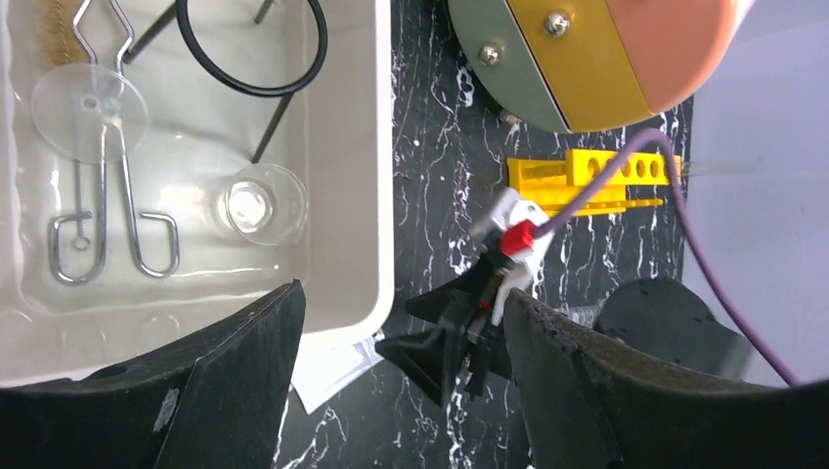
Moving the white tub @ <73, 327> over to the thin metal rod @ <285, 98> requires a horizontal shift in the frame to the right.
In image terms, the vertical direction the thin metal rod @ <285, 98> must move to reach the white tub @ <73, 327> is down.
